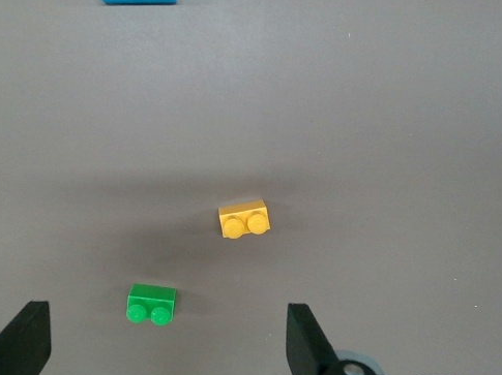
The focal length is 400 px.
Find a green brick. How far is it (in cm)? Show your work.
Pixel: (150, 303)
Edges: (128, 302), (175, 308)
Apparent span = √((175 − 128)² + (308 − 302)²) = 47 px
Physical span ≈ 6.4 cm
Distance from the camera = focal length × physical span / apparent span = 400 × 6.4 / 47 = 54.5 cm
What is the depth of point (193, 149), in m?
0.542
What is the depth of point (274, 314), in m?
0.579
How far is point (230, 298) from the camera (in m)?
0.575
